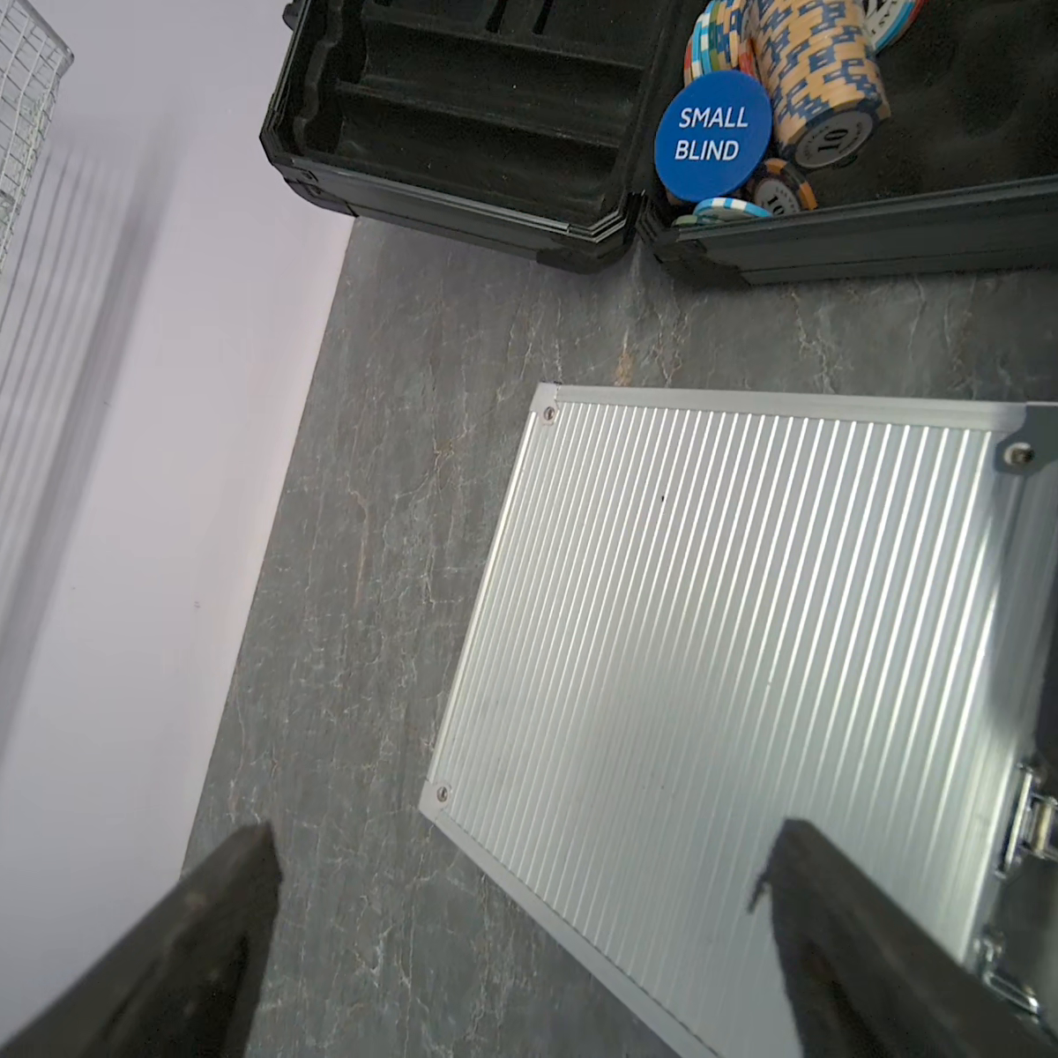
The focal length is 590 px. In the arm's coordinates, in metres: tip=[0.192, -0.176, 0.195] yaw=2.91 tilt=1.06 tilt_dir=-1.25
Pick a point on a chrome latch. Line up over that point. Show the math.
Chrome latch: at (1039, 817)
Going straight down, the gripper lands at: (833, 806)
Gap right in the picture ≈ 0.058 m
Gap up in the picture ≈ -0.001 m
Picture right, in the arm's axes = (cos(yaw), sin(yaw)) = (cos(2.91), sin(2.91)) = (-0.973, 0.230)
Picture up, in the arm's axes = (-sin(yaw), cos(yaw)) = (-0.230, -0.973)
Move = gap right × picture right + gap up × picture up = 0.058 × (-0.973, 0.230) + (-0.001) × (-0.230, -0.973) = (-0.056, 0.014) m
Goal = tip + move = (0.192, -0.176) + (-0.056, 0.014) = (0.136, -0.162) m
Length of the move = √((-0.056)² + 0.014²) = 0.058 m
Lined up before the move (within 0.02 m)? 0.058 ≥ 0.02, so no
